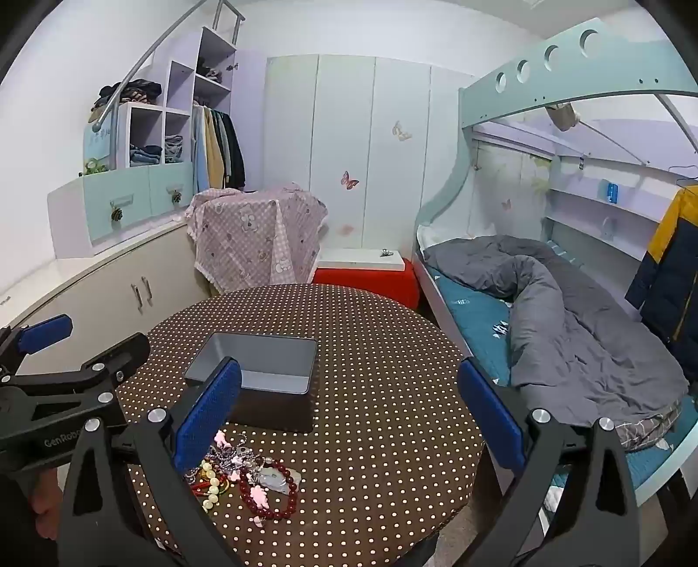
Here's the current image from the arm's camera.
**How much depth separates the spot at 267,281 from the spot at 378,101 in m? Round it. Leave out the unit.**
0.3

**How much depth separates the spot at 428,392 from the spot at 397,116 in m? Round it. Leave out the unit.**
1.2

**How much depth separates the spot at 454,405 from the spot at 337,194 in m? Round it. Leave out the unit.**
1.5

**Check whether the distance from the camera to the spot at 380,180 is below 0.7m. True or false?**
False.

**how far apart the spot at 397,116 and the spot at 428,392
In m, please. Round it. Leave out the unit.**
1.8

